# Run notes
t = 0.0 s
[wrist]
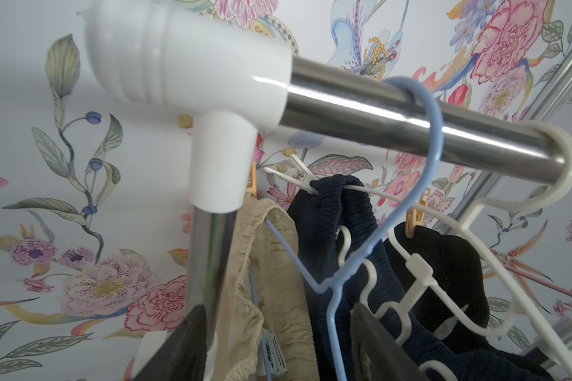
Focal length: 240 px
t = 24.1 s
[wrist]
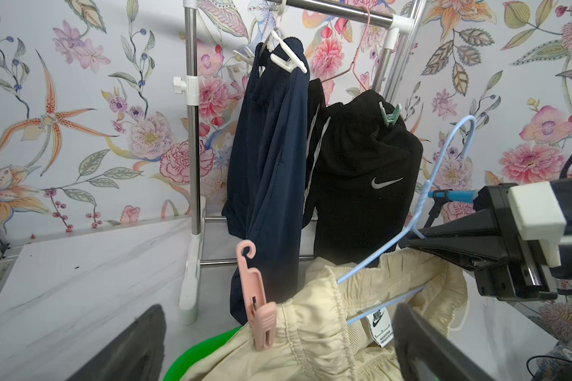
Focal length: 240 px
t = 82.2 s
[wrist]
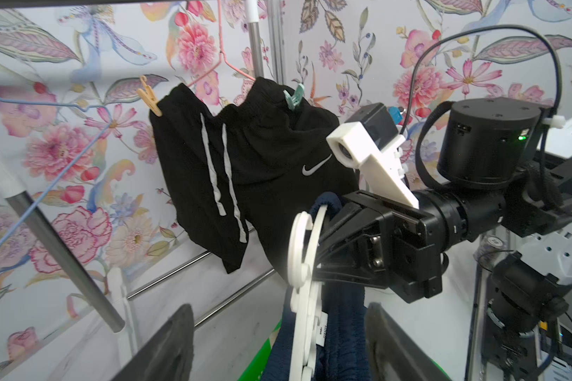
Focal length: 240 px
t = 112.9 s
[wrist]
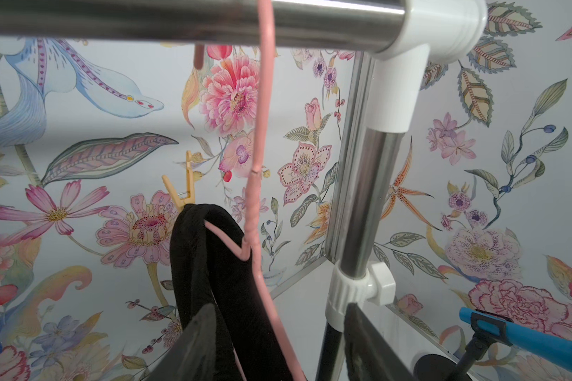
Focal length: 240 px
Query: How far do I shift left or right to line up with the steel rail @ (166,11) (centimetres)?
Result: 3.2 cm left
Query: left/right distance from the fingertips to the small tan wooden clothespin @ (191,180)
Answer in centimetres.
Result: 15.3 cm left
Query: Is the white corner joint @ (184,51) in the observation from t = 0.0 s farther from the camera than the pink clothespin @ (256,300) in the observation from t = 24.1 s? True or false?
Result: false
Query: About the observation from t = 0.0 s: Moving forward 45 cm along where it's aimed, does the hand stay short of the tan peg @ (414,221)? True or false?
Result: false
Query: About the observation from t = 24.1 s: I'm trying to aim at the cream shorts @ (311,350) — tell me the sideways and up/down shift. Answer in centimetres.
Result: 2.5 cm right and 10.7 cm down
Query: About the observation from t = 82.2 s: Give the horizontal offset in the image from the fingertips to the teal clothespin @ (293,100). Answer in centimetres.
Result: 2.2 cm right
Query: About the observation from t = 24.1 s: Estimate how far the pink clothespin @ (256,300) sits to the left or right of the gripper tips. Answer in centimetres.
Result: 1.9 cm left
